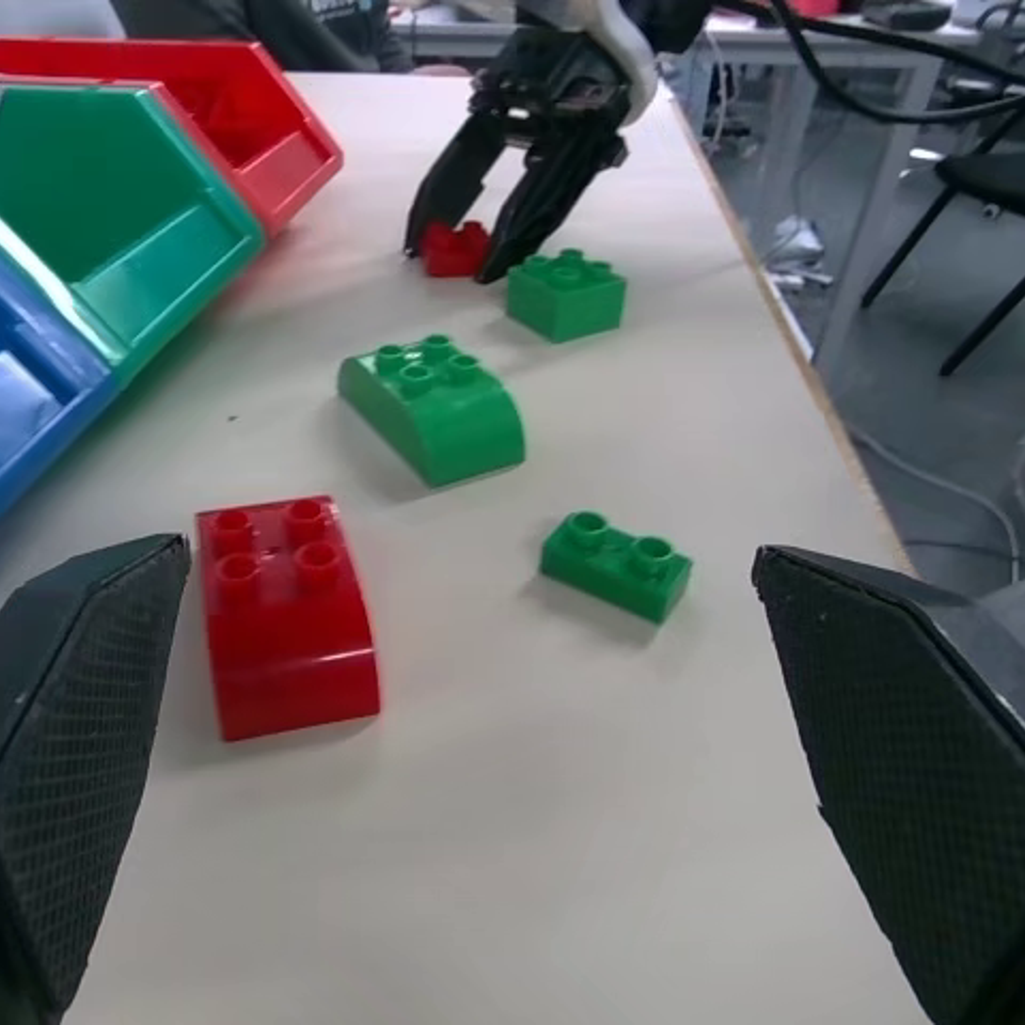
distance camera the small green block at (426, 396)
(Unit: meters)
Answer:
about 0.243 m
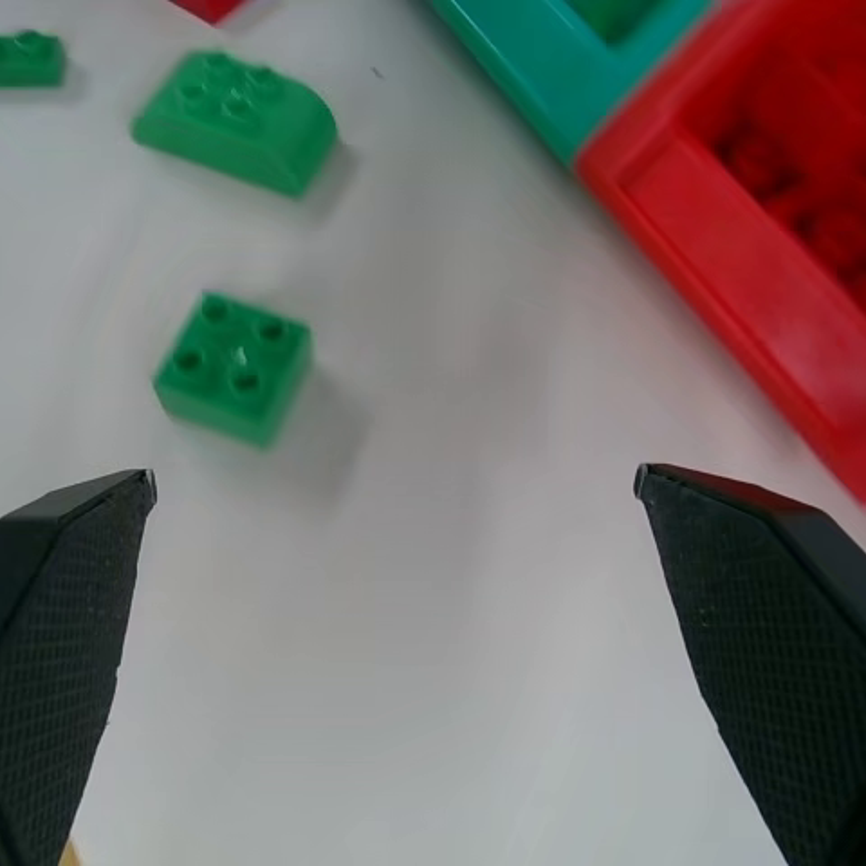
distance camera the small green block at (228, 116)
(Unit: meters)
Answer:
about 0.221 m
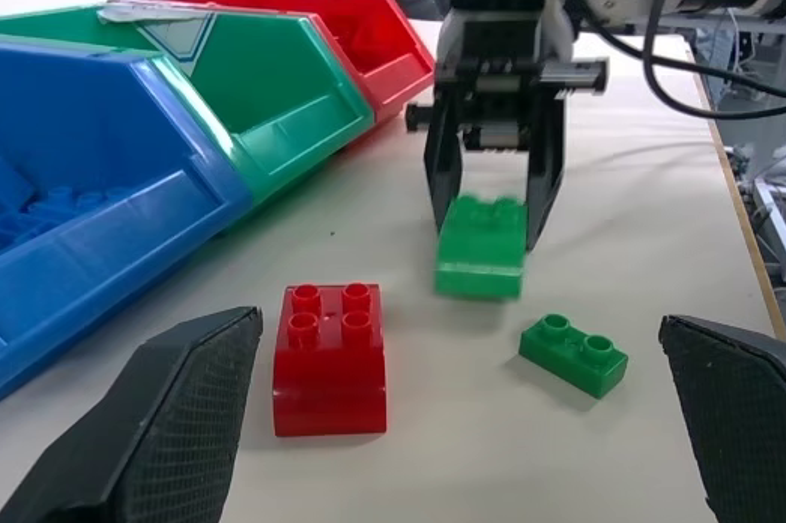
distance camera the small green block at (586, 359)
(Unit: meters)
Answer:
about 0.188 m
